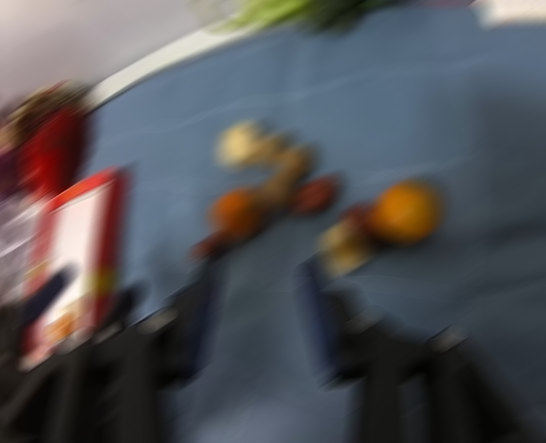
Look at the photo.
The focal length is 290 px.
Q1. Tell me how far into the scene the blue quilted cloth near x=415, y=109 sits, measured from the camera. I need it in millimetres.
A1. 151mm

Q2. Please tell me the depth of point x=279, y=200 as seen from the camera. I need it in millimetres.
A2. 182mm

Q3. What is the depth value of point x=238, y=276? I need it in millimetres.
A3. 202mm

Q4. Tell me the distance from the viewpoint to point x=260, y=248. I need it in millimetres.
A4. 198mm

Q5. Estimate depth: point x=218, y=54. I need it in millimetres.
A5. 266mm

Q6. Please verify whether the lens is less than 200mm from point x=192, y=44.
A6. No

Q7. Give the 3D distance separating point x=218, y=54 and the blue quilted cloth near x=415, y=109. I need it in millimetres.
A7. 215mm

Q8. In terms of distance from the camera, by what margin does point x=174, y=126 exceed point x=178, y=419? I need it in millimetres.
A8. 88mm

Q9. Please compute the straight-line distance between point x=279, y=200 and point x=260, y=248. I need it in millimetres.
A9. 37mm

